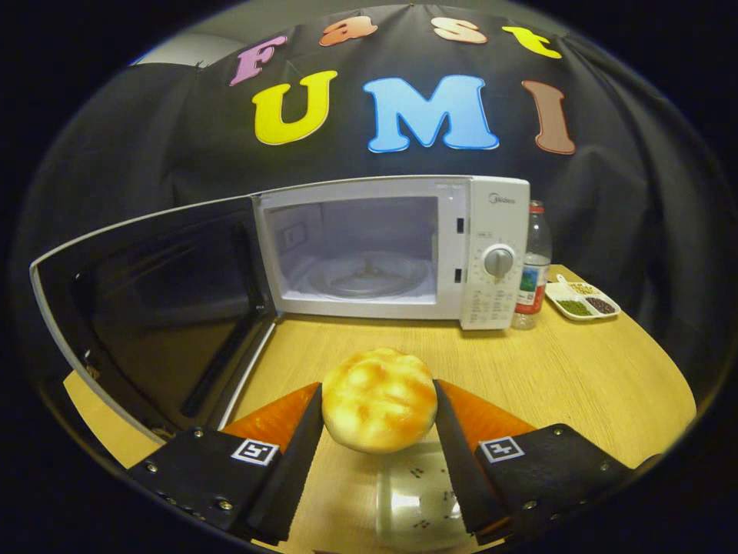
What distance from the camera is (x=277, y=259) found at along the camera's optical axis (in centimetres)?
40.1

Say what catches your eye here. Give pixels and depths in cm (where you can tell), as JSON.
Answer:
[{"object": "small dish", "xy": [581, 301], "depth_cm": 37.0}, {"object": "clear glass", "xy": [418, 505]}, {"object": "round golden bun", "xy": [379, 409], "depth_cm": 10.6}, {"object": "wooden tabletop", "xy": [573, 385], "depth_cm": 21.5}, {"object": "microwave", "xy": [496, 231], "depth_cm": 27.5}, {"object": "glass turntable", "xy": [366, 278]}]

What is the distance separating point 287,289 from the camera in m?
0.436

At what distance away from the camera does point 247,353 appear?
31.2cm

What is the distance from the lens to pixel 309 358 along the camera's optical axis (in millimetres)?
327

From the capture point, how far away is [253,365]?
1.006 ft

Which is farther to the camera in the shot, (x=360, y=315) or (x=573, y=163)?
(x=573, y=163)

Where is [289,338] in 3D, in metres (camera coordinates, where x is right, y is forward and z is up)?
(-0.126, 0.372, -0.110)

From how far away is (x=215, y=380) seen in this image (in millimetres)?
228

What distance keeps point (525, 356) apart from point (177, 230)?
1.506 ft

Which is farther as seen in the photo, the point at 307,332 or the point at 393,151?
the point at 393,151

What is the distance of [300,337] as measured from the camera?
0.377 metres

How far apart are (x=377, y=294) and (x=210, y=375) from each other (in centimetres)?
29.1

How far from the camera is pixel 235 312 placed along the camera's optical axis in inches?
12.49

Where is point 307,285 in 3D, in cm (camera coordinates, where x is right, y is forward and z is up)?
(-11.4, 45.5, -1.8)

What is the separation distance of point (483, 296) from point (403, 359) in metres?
0.222

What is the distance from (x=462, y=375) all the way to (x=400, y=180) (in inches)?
11.35

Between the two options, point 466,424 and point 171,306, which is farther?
point 171,306
